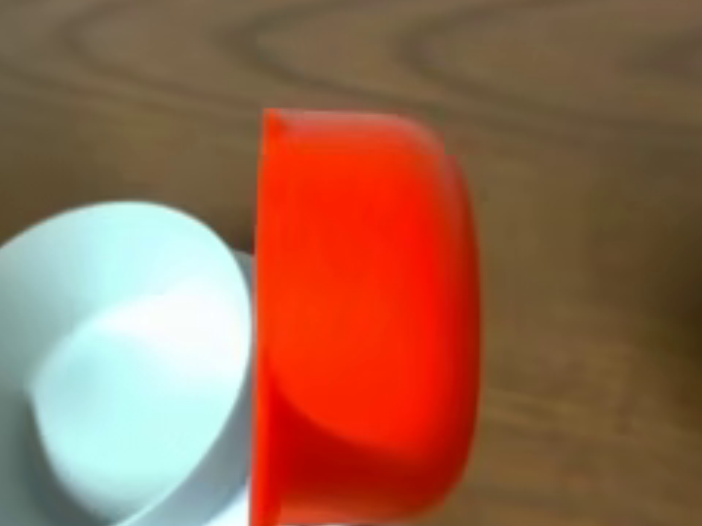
### If the image were rotated by two quarter turns, would the white bowl @ (77, 384) sit on the left or right?
right

### As a diptych made by cutting this image in two, which panel omits the white bowl @ (77, 384), right or left?
right

